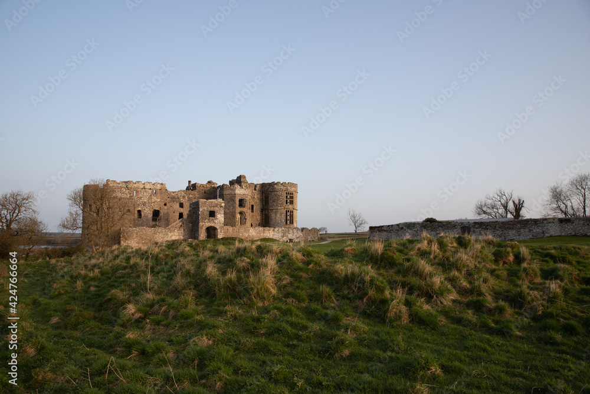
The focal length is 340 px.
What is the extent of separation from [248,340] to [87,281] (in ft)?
33.2

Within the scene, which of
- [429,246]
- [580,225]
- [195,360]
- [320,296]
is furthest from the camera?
[580,225]

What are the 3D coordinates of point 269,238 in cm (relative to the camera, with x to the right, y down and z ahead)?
(-306, 512, 4100)

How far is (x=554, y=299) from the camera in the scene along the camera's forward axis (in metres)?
9.39

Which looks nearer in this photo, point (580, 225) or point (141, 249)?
point (141, 249)

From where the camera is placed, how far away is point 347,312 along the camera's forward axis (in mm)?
9086

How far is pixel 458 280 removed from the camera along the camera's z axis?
1076 centimetres

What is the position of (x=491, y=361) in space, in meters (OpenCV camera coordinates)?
(3.92, 3.29, 6.71)

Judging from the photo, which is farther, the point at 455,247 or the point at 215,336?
the point at 455,247

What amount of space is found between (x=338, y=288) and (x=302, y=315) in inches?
73.8

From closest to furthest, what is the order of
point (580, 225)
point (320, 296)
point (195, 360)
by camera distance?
point (195, 360) < point (320, 296) < point (580, 225)

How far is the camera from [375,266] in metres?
11.7

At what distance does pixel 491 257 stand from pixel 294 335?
9.26 metres

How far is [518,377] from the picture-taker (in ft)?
20.3

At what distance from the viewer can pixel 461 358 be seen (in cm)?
682

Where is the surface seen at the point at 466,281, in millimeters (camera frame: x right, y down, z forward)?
(5563, 2738, 10891)

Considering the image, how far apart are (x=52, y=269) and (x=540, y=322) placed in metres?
23.3

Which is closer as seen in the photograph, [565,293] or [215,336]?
[215,336]

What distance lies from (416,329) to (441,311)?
1.42 m

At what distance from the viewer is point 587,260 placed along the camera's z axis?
1300cm

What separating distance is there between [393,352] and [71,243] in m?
44.7

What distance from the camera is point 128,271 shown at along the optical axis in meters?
14.7

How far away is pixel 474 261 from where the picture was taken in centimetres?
1243
